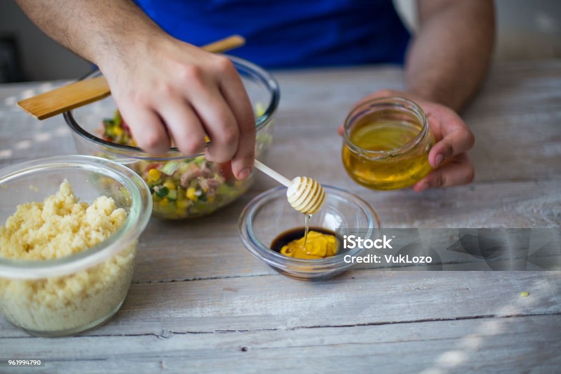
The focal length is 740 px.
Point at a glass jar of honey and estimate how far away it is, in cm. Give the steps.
Position in the image: (387, 143)
Edge pixels: (376, 189), (398, 97)
Span in the image = sqrt((398 - 376)^2 + (189 - 97)^2) = 95 px
True span: about 10.3 cm
Distance = focal length * true span / span in the image = 740 * 10.3 / 95 = 80.2 cm
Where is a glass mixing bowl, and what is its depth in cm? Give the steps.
Position in the image: (175, 167)
Edge pixels: (80, 152), (271, 142)
Span in the image = sqrt((271 - 80)^2 + (152 - 142)^2) = 191 px
True span: about 19.8 cm
Distance = focal length * true span / span in the image = 740 * 19.8 / 191 = 76.7 cm
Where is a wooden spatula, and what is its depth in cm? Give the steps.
Position in the image: (95, 89)
Edge pixels: (26, 111), (242, 38)
Span in the image = sqrt((242 - 26)^2 + (111 - 38)^2) = 228 px
True span: about 23.8 cm
Distance = focal length * true span / span in the image = 740 * 23.8 / 228 = 77.2 cm
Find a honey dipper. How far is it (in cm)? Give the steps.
Position in the image: (298, 190)
Edge pixels: (255, 162), (321, 205)
Span in the image = sqrt((321 - 255)^2 + (205 - 162)^2) = 79 px
True span: about 7.7 cm
Distance = focal length * true span / span in the image = 740 * 7.7 / 79 = 72.1 cm
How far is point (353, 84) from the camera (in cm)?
105.6
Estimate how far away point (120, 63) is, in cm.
67.8
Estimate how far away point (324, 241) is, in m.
0.748
